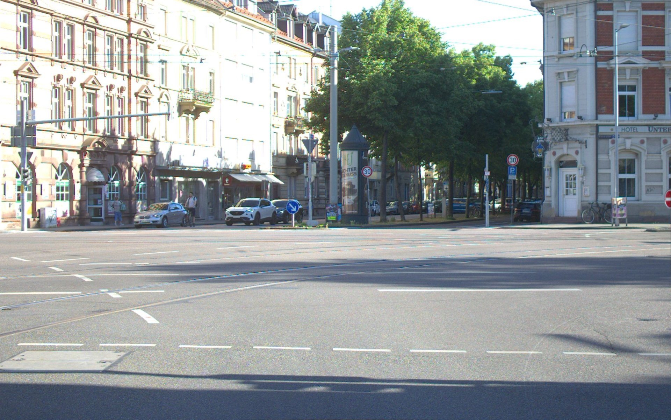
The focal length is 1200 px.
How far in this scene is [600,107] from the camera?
57.6m

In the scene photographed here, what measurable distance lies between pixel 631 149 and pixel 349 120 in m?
18.3

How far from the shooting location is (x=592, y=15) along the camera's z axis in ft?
190

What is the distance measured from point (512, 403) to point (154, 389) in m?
2.58

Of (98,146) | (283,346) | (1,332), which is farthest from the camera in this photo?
(98,146)

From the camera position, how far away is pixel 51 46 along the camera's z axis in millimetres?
63107

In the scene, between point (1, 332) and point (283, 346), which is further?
point (1, 332)

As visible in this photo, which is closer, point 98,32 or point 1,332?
point 1,332

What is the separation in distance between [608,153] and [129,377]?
166ft

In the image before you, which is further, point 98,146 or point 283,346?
point 98,146

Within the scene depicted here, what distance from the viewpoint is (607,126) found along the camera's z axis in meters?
57.5

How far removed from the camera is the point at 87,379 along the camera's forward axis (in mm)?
8850

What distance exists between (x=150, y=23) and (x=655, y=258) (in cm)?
5486

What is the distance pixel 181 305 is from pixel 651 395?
7190 mm

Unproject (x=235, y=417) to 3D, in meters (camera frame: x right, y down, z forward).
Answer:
(-0.64, 1.37, 7.82)

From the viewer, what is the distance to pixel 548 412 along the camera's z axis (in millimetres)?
8103

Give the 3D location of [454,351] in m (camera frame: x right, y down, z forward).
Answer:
(1.12, 1.33, 11.01)

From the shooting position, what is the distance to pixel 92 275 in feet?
64.0

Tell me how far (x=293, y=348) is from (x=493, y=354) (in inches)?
72.4

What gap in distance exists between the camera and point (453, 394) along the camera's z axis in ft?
28.6

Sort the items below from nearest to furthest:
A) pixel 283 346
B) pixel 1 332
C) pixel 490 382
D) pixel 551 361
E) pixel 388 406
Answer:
pixel 388 406
pixel 490 382
pixel 551 361
pixel 283 346
pixel 1 332

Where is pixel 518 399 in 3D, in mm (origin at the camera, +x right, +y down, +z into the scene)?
(1341, 1388, 8648)

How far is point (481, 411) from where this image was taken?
8.17 meters
